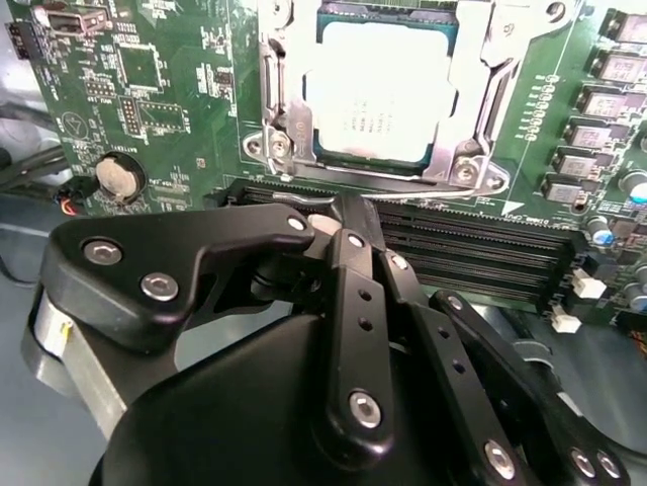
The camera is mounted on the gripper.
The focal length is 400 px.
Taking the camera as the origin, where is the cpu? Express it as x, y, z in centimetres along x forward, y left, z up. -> [13.3, -1.9, 4.8]
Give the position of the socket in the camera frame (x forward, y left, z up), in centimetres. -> [14.3, 1.9, 5.2]
